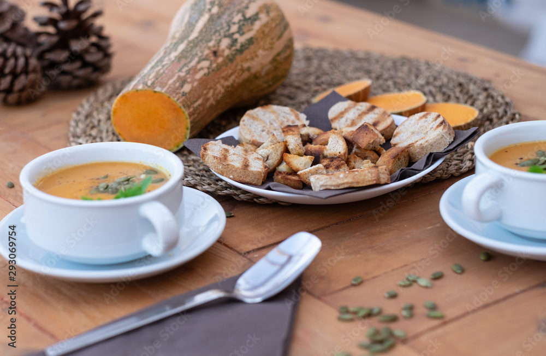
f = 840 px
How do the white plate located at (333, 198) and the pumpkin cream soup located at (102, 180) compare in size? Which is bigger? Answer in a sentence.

Comparing the white plate located at (333, 198) with the pumpkin cream soup located at (102, 180) by longest dimension, the larger is the white plate.

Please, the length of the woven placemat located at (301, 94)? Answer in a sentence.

End to end, the woven placemat located at (301, 94) spans about 44.4 centimeters.

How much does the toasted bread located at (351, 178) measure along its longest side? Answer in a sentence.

Taking its longest dimension, the toasted bread located at (351, 178) measures about 5.5 centimeters.

